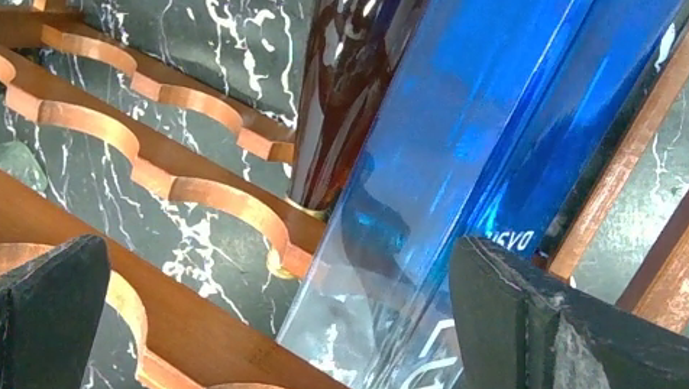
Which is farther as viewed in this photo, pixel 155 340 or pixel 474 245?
pixel 155 340

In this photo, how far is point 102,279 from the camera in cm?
14.2

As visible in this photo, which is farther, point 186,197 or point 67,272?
point 186,197

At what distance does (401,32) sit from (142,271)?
19.6cm

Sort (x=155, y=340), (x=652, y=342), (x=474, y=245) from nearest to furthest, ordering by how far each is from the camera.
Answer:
1. (x=652, y=342)
2. (x=474, y=245)
3. (x=155, y=340)

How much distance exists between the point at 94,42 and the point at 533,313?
1.488ft

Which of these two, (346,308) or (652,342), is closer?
(652,342)

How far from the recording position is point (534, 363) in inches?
3.88

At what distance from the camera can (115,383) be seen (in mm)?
591

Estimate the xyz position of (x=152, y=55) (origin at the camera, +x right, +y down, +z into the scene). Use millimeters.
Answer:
(-152, -110, 485)

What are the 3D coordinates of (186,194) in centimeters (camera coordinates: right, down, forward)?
(-8.4, 0.0, 32.7)

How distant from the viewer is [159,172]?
0.320 m

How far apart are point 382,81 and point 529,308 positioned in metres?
0.280

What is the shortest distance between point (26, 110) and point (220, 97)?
14.3 centimetres

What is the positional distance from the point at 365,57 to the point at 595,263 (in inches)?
7.71

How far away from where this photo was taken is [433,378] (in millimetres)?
233

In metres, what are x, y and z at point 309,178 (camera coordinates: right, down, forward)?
(-0.023, -0.010, 0.401)

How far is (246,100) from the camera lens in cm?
46.5

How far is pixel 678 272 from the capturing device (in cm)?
15.2

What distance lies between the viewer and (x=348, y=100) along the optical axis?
0.369m

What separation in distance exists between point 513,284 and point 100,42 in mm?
442

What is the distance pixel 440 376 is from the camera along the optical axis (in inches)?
9.19

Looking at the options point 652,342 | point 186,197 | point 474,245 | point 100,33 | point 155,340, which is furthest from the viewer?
point 100,33
